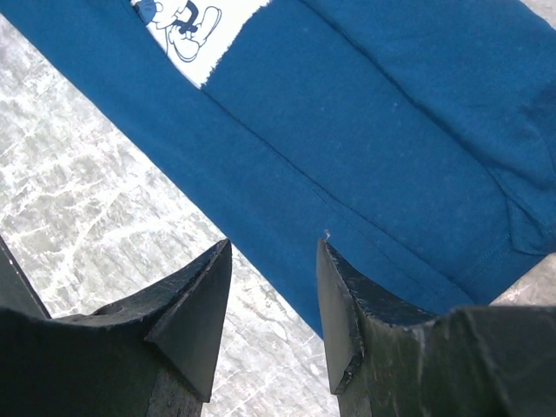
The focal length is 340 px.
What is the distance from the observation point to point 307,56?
0.820 feet

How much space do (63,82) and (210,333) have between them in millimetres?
313

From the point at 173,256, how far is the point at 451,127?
0.770 ft

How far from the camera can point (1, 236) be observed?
0.342m

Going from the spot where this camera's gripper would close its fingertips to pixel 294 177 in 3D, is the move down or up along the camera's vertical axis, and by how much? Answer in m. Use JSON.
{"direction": "up", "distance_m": 0.040}

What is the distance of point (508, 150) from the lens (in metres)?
0.208

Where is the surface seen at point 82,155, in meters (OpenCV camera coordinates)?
(-0.185, -0.048, 0.311)

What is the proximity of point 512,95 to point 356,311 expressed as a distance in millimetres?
204

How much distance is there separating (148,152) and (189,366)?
23.9 centimetres

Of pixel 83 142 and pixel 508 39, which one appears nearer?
pixel 508 39

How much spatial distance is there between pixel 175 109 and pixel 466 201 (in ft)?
0.758

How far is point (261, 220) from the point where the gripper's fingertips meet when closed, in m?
0.117

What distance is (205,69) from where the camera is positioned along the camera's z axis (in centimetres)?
27.2

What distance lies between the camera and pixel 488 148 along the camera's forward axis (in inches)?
8.33

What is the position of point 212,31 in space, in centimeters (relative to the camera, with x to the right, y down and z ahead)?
(-5.7, -13.9, 26.9)

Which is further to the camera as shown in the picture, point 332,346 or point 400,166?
point 400,166

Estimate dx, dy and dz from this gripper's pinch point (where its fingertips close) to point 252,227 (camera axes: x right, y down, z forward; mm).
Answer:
(-20, -3, 118)

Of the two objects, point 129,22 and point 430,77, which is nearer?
point 430,77

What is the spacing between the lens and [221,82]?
269 millimetres

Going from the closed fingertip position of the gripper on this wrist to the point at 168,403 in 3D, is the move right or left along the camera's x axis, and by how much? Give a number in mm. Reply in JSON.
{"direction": "left", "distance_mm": 21}

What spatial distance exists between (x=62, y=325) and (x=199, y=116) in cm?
25.2

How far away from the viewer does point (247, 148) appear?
10.45 inches

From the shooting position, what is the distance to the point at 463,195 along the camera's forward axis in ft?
0.751

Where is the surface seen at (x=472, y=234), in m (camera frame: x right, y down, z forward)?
(0.126, 0.018, 0.228)

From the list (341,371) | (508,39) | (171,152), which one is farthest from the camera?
(171,152)

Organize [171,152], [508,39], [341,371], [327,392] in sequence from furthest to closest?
1. [171,152]
2. [327,392]
3. [508,39]
4. [341,371]

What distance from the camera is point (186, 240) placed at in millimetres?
287
